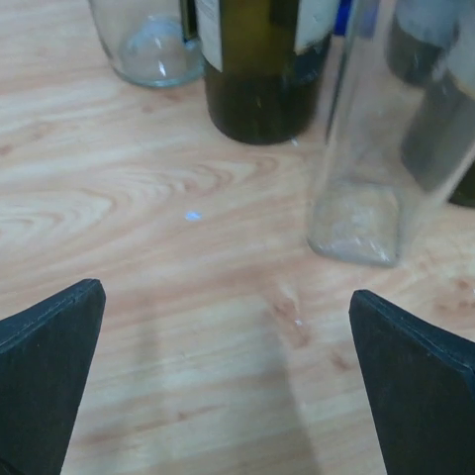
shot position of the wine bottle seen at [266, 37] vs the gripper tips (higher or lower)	Higher.
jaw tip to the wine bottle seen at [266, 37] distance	0.13 m.
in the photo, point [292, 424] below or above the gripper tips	Below.
